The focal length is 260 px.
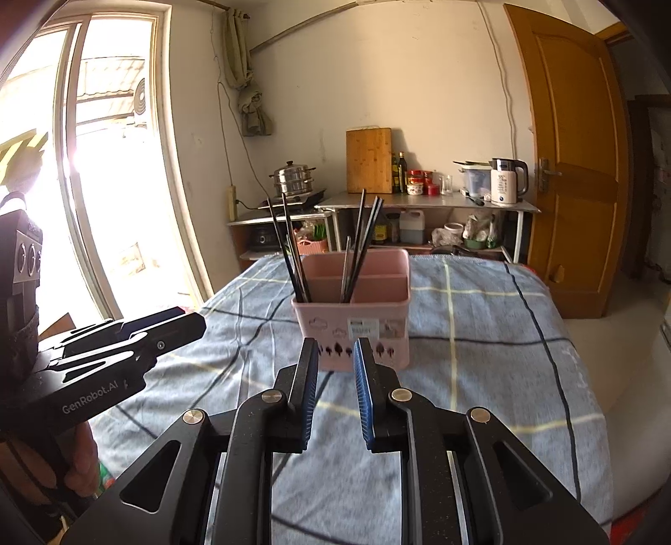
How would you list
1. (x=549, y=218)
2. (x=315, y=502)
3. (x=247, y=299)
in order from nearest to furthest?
(x=315, y=502) → (x=247, y=299) → (x=549, y=218)

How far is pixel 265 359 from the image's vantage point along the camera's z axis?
38.3 cm

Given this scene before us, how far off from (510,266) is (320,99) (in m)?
1.642

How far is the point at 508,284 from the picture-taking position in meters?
0.470

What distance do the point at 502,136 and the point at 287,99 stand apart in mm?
1507

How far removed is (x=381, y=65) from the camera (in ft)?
4.031

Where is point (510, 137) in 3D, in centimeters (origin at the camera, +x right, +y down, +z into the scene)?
(112.2, -91.4, 115.9)

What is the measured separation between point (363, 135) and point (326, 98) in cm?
39.6

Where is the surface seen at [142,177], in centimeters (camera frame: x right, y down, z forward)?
(-216.8, -117.6, 215.3)

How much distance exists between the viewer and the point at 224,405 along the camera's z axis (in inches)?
12.04

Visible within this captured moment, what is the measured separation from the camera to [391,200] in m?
1.347

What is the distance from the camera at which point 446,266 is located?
57.3cm

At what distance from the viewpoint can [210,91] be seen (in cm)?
120.3

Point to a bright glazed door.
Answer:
[105, 167]

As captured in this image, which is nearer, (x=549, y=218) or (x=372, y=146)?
(x=549, y=218)

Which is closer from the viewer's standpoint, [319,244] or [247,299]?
[247,299]

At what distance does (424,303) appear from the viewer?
46.5 centimetres

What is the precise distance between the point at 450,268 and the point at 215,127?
1.623 meters
